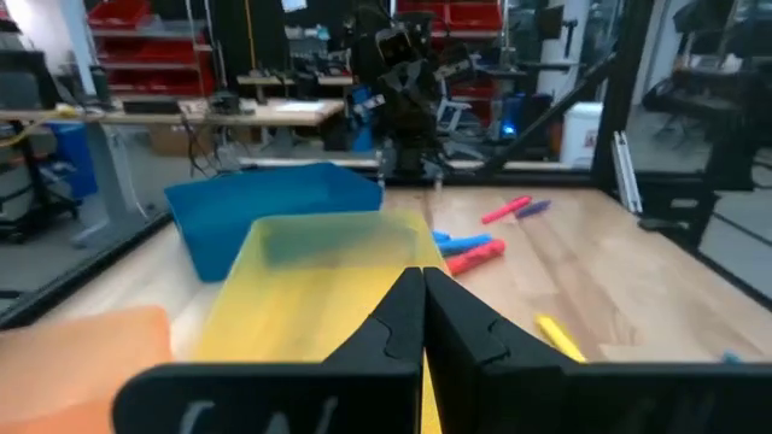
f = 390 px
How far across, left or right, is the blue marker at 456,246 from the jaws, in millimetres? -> right: 73mm
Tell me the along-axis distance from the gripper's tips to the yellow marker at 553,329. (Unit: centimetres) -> 20.0cm
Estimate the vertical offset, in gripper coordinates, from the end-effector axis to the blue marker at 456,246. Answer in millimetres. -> down: 144mm
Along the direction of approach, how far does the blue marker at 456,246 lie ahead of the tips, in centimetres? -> 35.7cm
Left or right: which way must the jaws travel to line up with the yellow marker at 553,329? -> right
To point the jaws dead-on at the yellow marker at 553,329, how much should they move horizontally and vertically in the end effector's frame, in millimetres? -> right: 137mm, down: 157mm
